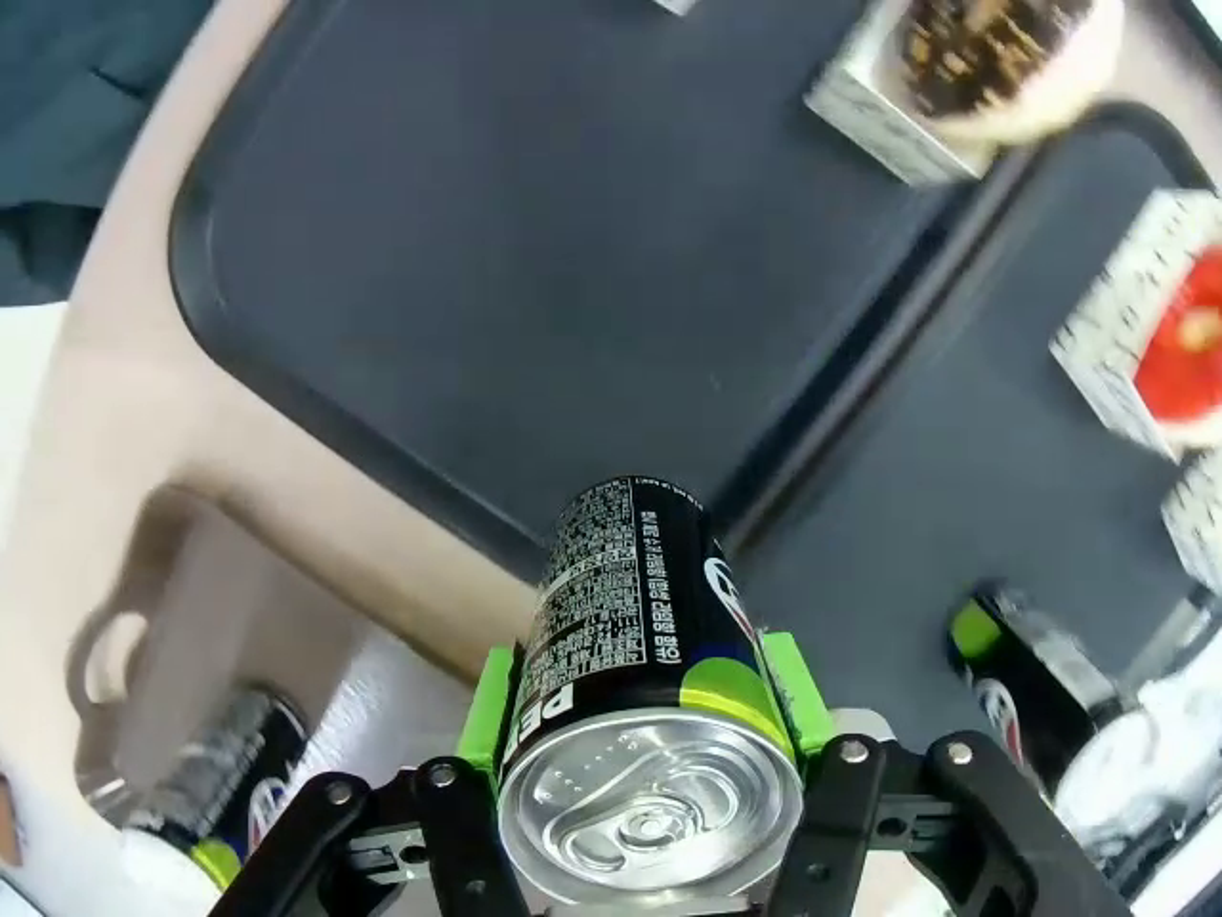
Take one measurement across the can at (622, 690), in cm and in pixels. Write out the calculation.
Actual size ≈ 4.4 cm
Endpoints: (518, 690), (774, 690)
Size in the image = 774 - 518 = 256 px
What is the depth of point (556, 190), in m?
0.238
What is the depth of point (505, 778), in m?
0.100
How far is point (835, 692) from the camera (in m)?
0.307
